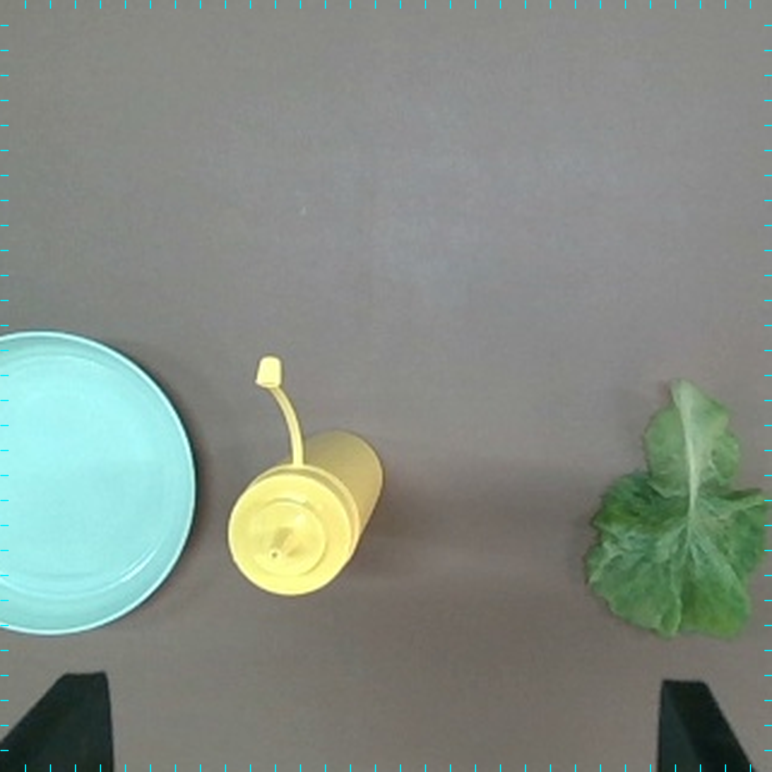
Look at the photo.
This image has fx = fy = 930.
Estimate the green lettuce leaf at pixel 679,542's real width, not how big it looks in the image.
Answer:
0.108 meters
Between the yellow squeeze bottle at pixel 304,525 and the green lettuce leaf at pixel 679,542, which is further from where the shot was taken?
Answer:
the green lettuce leaf
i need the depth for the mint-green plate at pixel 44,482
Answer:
0.617 meters
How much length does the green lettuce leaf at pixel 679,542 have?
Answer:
0.157 meters
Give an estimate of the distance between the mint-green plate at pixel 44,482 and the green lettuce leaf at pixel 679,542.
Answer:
0.422 meters
